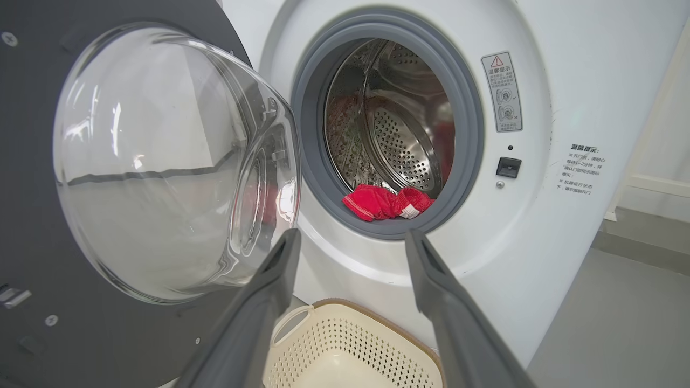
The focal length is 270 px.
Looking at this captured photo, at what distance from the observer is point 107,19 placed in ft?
0.62

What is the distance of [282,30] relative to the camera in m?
0.42

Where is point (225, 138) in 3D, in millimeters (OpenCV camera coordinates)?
(-123, -57, 276)

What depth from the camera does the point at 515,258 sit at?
1.014 ft

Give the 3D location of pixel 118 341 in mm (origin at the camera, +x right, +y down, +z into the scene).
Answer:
(-190, 126, 216)

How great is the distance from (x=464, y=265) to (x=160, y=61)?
1.376 feet

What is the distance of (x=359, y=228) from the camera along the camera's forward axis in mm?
484

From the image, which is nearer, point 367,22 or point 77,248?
point 77,248

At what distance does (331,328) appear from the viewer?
0.55 meters

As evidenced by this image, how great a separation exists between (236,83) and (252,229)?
16.9 centimetres

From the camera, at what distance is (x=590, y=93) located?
0.22 meters

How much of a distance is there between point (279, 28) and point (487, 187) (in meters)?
0.39

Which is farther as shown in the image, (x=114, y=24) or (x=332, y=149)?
(x=332, y=149)

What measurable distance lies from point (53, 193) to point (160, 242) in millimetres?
81

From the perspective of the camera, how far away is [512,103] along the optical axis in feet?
0.89

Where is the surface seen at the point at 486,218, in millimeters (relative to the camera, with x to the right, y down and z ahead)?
(183, 32, 332)

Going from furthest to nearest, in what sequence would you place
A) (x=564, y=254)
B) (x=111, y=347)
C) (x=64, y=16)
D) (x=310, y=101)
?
(x=310, y=101) > (x=564, y=254) > (x=111, y=347) > (x=64, y=16)

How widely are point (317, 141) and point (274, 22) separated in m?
0.21

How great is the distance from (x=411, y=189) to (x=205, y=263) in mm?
340

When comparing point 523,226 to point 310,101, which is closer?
point 523,226

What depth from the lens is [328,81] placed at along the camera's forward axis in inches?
18.60

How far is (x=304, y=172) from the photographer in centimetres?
51.2

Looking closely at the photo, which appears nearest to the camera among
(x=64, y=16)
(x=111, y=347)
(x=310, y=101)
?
(x=64, y=16)
